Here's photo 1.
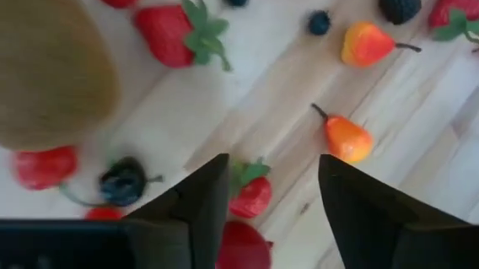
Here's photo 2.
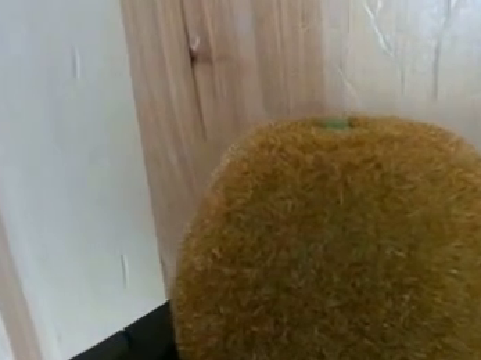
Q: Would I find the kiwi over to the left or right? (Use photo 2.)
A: Right
